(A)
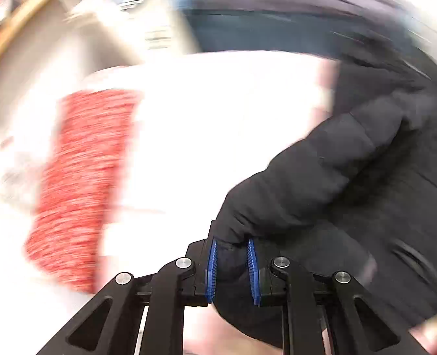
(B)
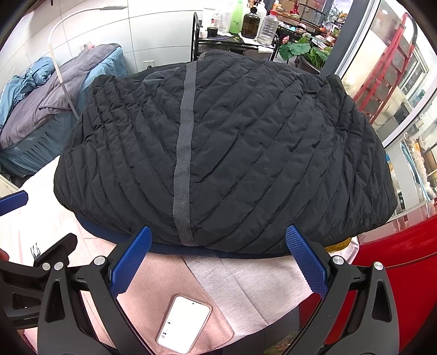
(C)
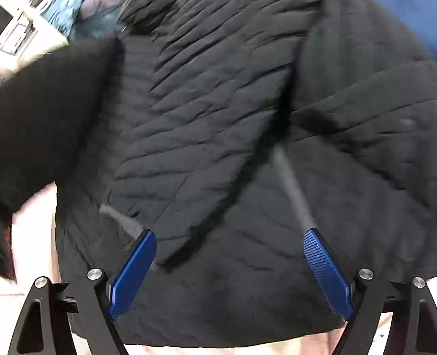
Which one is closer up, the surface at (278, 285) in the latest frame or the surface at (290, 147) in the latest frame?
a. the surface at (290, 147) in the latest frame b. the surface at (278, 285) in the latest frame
b
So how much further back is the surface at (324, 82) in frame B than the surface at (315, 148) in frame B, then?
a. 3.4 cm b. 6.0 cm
a
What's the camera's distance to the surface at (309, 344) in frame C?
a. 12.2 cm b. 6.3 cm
a
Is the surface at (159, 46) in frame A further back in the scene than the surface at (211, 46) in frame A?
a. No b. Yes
a
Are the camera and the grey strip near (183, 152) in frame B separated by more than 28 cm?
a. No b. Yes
a
